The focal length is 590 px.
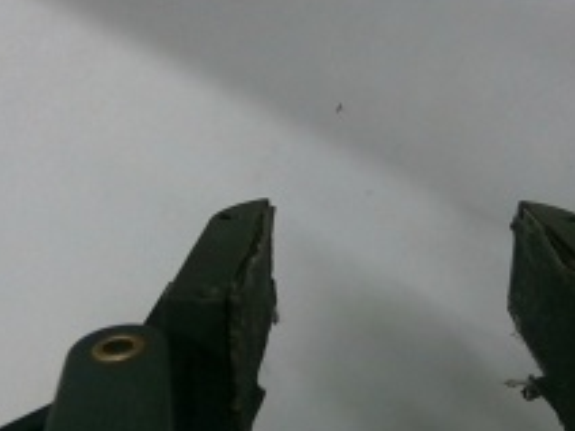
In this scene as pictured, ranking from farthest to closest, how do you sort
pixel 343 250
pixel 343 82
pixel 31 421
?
pixel 343 82, pixel 343 250, pixel 31 421

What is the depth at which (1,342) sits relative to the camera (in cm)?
13.3

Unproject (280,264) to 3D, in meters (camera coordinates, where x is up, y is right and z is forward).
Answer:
(-0.011, -0.001, 0.132)

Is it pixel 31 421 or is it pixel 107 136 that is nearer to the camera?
pixel 31 421

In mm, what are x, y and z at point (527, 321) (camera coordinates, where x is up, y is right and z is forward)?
(-16, 37, 87)

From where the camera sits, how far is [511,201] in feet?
0.433

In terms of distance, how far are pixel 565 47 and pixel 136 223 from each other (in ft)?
0.392

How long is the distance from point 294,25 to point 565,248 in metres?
0.112

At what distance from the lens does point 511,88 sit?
14.7cm

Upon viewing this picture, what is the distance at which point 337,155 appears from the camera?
0.473ft

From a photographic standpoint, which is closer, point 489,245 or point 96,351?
point 96,351

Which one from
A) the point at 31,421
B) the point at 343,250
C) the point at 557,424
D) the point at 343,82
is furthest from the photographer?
the point at 343,82

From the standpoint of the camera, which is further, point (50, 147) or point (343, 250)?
point (50, 147)

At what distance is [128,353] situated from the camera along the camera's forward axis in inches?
2.68

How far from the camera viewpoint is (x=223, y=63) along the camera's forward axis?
164 mm

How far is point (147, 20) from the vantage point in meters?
0.175

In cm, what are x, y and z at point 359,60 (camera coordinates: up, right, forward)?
(4.2, 2.0, 15.8)

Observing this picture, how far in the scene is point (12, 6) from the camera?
0.610 feet

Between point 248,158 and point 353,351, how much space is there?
0.180 feet

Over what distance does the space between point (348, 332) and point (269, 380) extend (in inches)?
0.74

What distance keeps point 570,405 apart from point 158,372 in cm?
5.2

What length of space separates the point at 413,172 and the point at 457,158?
0.011 metres

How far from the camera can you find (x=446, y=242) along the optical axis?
129mm
